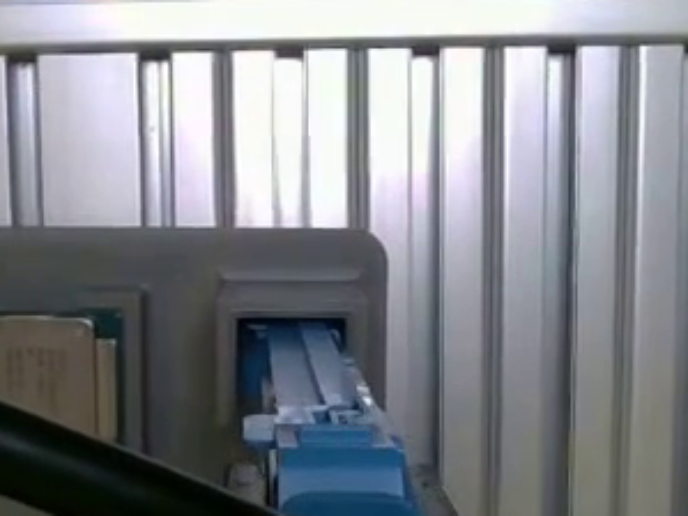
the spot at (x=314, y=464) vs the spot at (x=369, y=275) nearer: The spot at (x=314, y=464)
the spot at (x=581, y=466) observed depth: 11.2in
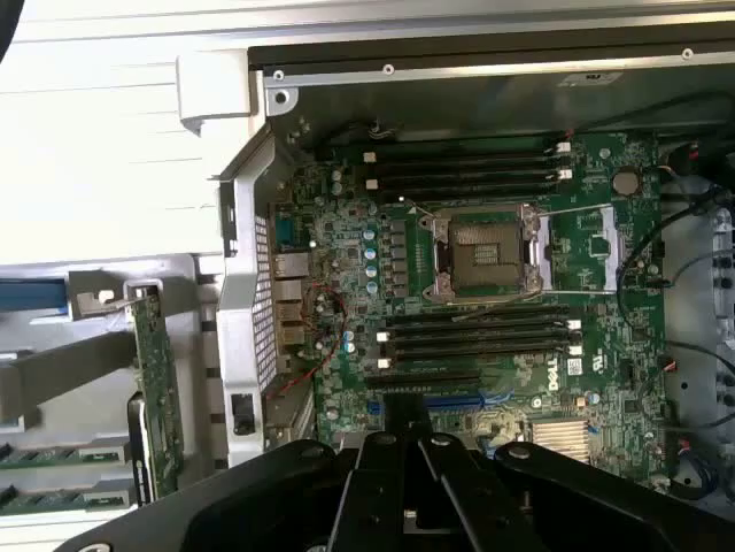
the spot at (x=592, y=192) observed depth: 14.2in
